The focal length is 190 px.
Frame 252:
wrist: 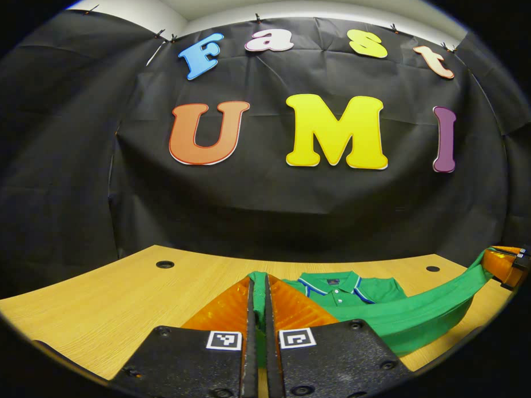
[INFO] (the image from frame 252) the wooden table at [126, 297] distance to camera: 9.5 in
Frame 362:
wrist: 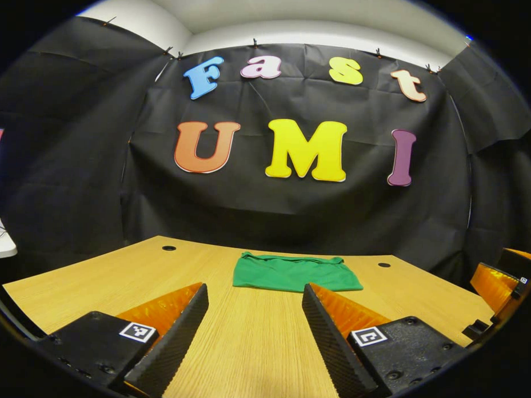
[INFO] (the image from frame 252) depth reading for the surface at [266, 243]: 23.4 in
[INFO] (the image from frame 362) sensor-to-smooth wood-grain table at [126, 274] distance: 13.4 in
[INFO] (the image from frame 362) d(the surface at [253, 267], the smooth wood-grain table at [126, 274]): 14.8 in
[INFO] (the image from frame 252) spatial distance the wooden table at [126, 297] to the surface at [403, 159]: 34.3 in
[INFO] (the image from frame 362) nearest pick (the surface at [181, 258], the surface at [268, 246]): the surface at [181, 258]
